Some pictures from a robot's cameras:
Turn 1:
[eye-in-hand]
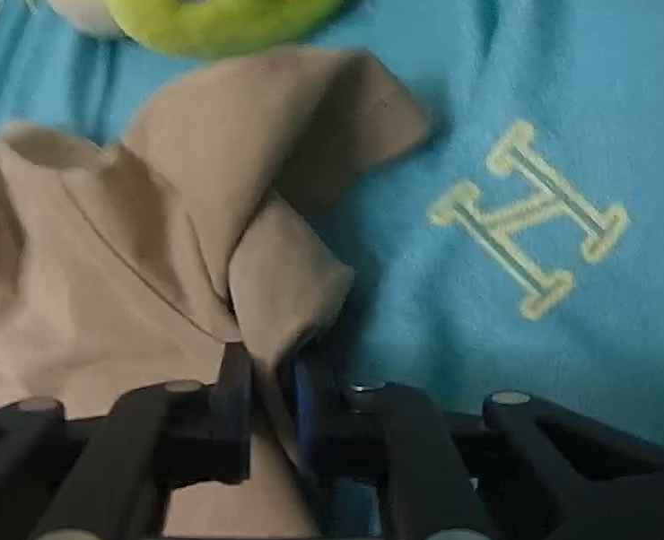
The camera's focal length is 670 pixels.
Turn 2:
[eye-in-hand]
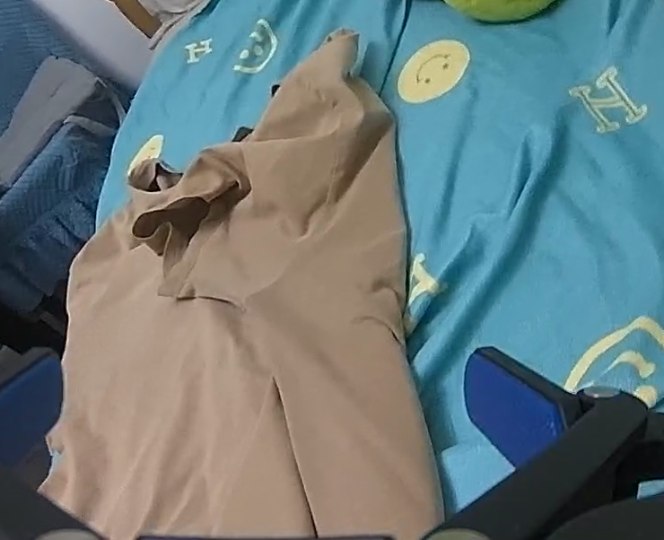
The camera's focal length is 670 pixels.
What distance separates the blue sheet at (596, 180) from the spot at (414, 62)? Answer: It comes to 223 millimetres.
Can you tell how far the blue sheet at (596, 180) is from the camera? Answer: 361 millimetres.
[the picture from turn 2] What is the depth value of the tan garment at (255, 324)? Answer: Looks like 429 millimetres.
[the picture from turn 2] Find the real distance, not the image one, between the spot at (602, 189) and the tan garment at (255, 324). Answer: About 229 millimetres apart.
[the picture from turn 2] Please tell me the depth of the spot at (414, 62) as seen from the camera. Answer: 529 millimetres from the camera.
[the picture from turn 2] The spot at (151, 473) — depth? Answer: 425 millimetres.
